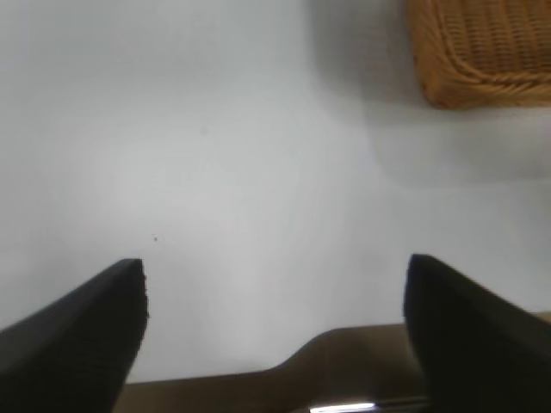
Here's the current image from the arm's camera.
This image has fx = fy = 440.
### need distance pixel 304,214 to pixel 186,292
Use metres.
about 0.106 m

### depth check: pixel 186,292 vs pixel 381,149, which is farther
pixel 381,149

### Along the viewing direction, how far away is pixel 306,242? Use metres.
about 0.340 m

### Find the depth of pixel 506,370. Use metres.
about 0.076 m

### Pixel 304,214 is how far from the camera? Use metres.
about 0.346 m

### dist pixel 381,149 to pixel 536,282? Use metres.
about 0.161 m

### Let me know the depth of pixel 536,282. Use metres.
about 0.355 m

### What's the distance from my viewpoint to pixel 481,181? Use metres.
about 0.372 m

